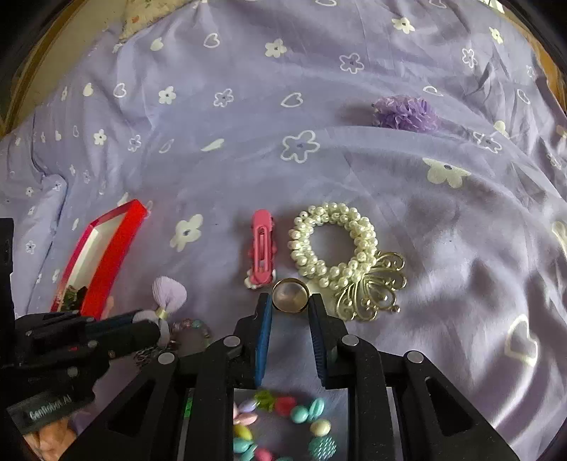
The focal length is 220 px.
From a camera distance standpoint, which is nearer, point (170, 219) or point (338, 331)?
point (338, 331)

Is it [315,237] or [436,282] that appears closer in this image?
[436,282]

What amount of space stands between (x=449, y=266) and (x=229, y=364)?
0.13 metres

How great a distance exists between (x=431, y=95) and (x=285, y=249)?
0.35 metres

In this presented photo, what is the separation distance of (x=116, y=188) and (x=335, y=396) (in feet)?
1.75

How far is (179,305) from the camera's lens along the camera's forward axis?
0.13 m

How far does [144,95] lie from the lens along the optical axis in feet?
1.05

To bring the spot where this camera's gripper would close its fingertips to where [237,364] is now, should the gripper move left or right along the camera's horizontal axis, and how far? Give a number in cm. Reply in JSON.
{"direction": "left", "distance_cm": 2.0}

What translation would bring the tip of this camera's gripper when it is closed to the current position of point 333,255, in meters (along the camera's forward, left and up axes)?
(0.008, -0.028, 0.029)

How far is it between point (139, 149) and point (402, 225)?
52.2 centimetres

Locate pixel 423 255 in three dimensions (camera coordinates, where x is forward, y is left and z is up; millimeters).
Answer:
(116, -84, -8)

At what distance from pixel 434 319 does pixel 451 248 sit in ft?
0.16

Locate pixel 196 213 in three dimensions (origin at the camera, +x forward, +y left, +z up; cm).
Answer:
(21.0, 9.4, 3.1)

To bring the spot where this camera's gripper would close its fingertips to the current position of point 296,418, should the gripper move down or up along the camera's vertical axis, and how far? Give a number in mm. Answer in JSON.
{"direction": "down", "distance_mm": 51}

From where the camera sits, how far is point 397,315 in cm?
10.6

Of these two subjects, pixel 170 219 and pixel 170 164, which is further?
pixel 170 164

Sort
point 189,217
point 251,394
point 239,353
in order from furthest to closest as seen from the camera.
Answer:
point 189,217, point 251,394, point 239,353

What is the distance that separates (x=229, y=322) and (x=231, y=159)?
0.19 metres

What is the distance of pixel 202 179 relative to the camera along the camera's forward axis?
0.24 m

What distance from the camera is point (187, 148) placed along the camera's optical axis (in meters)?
0.30

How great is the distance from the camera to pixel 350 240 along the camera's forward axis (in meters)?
0.14

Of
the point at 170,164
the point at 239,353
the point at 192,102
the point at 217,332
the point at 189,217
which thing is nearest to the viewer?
the point at 239,353

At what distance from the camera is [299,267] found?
13.8 cm

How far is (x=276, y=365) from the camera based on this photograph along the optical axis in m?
0.11

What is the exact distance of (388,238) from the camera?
13.1cm

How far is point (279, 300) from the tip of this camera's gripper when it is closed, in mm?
7

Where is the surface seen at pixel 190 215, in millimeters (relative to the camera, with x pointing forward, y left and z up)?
(212, 102, 29)
